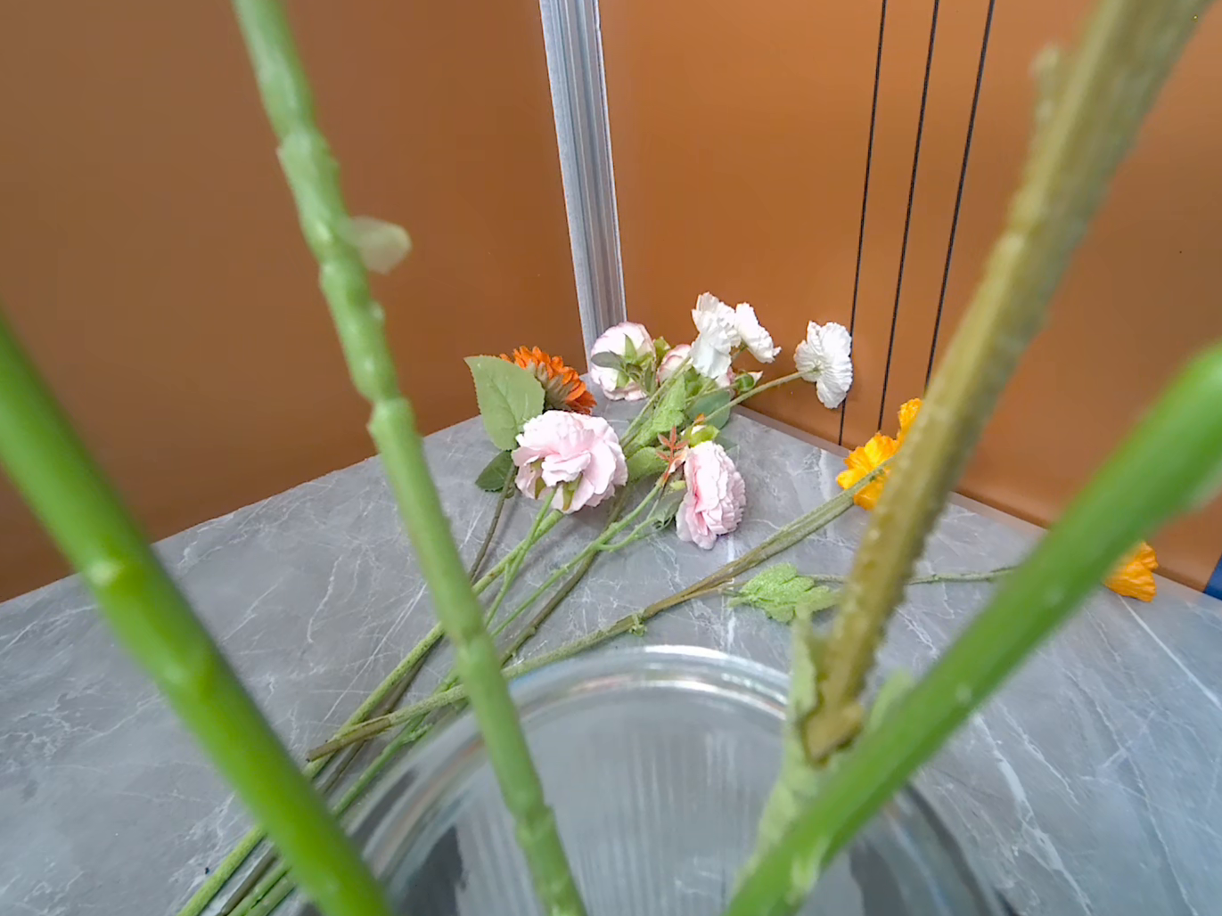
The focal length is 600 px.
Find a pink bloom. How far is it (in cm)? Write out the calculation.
Pixel: (569, 455)
Opposite edges: (516, 474), (620, 443)
Apparent size = √((620 - 516)² + (474 - 443)²) = 109 px
Physical size ≈ 7.7 cm
Depth = focal length × physical size / apparent size = 600 × 7.7 / 109 = 42.4 cm
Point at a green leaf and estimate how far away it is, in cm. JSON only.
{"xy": [783, 592], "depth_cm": 36.8}
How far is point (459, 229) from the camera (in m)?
0.621
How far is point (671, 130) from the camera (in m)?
0.587
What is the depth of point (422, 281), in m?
0.612
